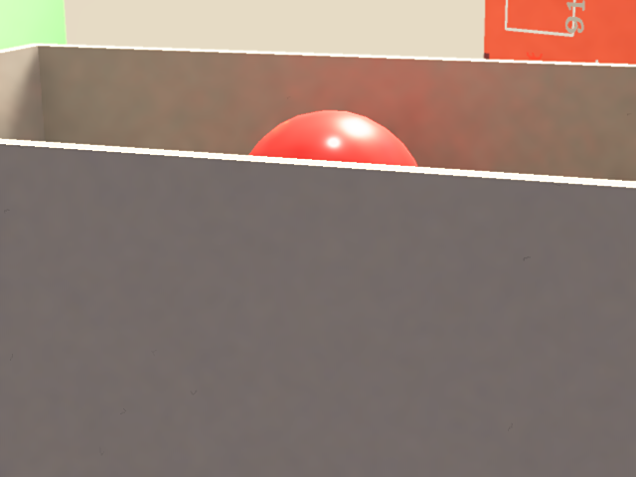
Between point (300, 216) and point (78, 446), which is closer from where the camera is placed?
point (300, 216)

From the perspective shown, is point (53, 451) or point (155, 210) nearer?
point (155, 210)

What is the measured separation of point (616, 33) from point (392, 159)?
0.840ft

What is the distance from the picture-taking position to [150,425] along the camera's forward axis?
0.31 meters

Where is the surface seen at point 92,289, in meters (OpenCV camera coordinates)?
(-0.057, 0.013, 0.302)

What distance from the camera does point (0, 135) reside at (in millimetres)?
495

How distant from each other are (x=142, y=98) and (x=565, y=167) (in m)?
0.18

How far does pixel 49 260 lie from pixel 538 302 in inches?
4.92

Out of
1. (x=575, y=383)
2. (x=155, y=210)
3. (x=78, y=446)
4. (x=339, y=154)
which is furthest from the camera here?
(x=339, y=154)

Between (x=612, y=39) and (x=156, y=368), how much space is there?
381mm

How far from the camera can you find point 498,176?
0.26m

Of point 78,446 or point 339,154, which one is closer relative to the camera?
point 78,446

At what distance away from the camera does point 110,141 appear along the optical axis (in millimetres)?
515

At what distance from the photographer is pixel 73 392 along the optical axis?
0.31 metres

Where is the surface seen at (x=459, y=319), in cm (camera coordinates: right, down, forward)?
(3.2, 1.8, 26.9)

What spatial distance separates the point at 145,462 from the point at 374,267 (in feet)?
0.28

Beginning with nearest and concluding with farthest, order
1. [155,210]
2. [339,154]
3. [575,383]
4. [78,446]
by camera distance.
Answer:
[575,383], [155,210], [78,446], [339,154]

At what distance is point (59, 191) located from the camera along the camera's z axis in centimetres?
29.8

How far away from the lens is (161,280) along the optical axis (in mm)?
295

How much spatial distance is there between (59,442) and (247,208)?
0.09 m

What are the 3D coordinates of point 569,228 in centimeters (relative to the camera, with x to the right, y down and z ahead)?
(5.4, -0.2, 25.5)

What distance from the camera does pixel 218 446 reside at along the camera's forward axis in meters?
0.30

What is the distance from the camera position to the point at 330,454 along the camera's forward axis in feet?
0.95
